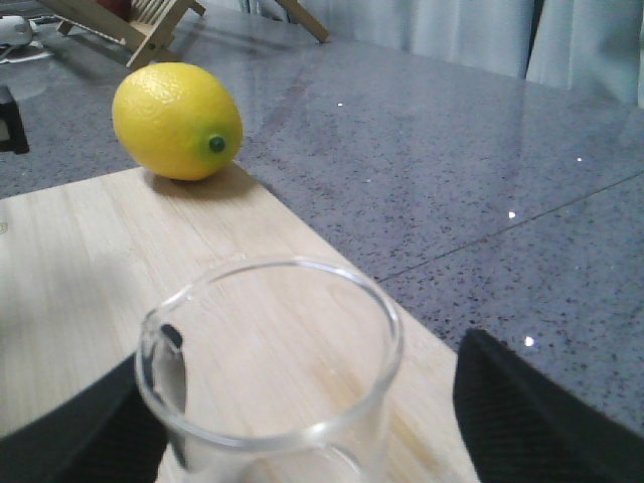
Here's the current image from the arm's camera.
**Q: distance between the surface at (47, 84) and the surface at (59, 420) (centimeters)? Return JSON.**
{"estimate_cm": 63.6}

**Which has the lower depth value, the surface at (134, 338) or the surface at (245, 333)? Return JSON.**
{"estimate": "surface at (245, 333)"}

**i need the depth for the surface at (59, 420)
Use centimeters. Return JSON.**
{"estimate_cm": 7.9}

